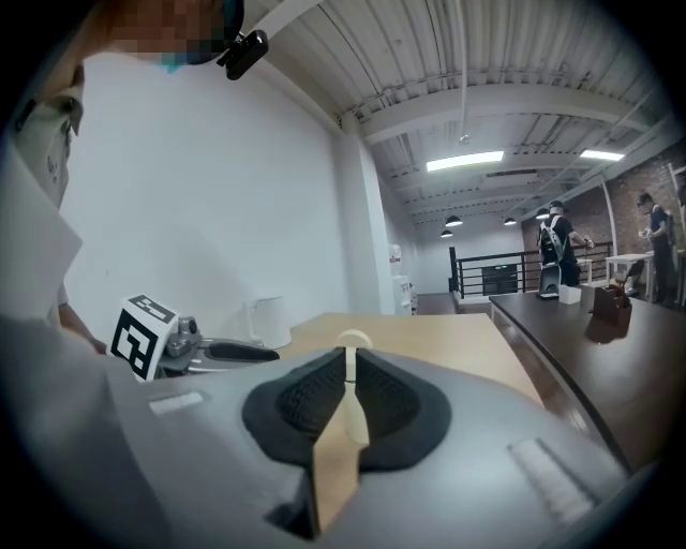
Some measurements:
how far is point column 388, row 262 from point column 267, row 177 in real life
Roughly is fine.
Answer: roughly 1.4 m
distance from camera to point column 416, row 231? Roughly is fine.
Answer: roughly 4.9 m
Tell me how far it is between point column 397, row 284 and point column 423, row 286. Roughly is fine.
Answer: roughly 3.4 m
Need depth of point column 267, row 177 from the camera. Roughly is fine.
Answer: roughly 0.8 m
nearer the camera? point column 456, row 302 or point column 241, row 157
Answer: point column 241, row 157
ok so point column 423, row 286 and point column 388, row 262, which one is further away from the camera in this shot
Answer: point column 423, row 286
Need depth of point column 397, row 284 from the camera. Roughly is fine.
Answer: roughly 2.0 m
